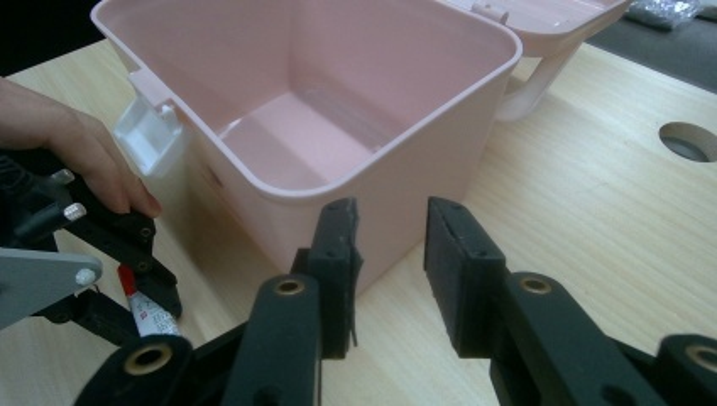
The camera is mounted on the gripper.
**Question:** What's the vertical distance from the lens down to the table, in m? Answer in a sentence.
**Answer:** It's 0.23 m up.

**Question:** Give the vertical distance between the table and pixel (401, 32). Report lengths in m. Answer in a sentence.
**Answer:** Its height is 0.10 m.

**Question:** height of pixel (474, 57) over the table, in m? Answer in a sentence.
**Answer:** Its height is 0.11 m.

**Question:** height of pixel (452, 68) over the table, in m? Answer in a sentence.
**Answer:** Its height is 0.09 m.

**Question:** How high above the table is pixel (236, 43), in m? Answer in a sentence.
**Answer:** It's 0.07 m up.

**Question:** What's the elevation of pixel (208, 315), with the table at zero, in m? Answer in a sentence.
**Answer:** It's 0.00 m up.

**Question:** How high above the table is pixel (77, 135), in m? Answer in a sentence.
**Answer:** Its height is 0.12 m.

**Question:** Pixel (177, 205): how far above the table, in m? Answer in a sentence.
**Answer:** It's 0.00 m up.

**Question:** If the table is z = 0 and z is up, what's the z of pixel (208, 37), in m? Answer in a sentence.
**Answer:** Its height is 0.08 m.

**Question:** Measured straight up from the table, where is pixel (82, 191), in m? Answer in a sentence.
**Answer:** It's 0.10 m up.

